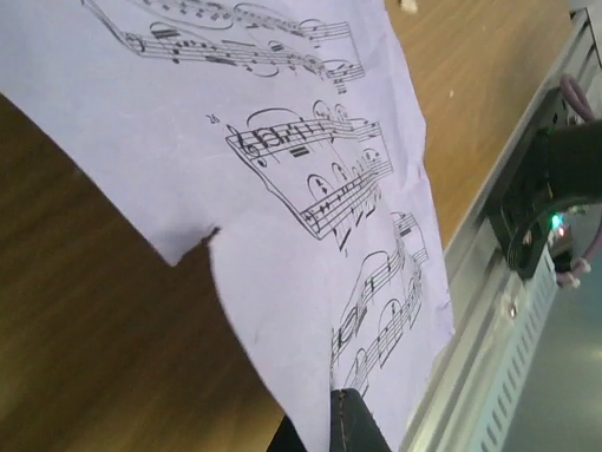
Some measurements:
| pixel column 497, row 329 distance from viewpoint | 28.8 cm. |
| viewer distance to pixel column 95, row 407 | 12.1 cm. |
| depth at pixel column 14, row 179 | 11.6 cm. |
| distance from camera to pixel column 527, row 338 | 31.9 cm. |
| pixel column 497, row 329 → pixel column 411, row 189 length | 13.0 cm. |
| pixel column 429, row 11 depth from viewpoint | 27.2 cm. |
| depth at pixel column 411, row 189 | 22.1 cm. |
| 3D dist pixel column 14, row 179 to pixel column 527, row 338 | 32.2 cm. |
